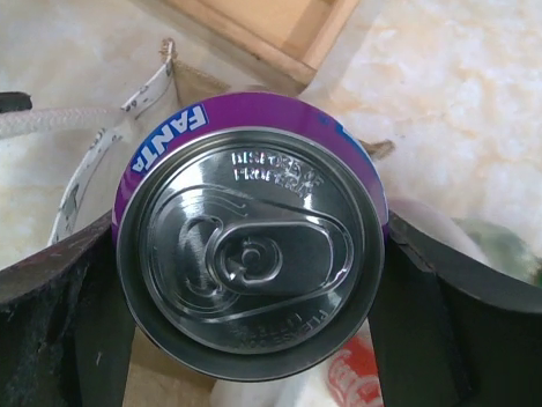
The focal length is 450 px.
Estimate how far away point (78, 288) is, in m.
0.081
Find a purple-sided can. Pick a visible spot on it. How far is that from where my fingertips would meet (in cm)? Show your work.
Where the fingertips would meet: pixel (257, 199), depth ≈ 14.9 cm
Purple-sided can: pixel (250, 212), depth ≈ 9.4 cm
Ahead = object depth − fingertip depth = 9.4 − 14.9 = -5.5 cm
Right of the fingertips ≈ 0.0 cm
Down from the fingertips ≈ -0.5 cm
Straight-line distance = √(ahead² + right² + down²) = √((-5.5)² + 0.0² + (-0.5)²) = 5.5 cm
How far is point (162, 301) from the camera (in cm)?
9.5
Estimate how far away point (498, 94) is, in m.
0.440
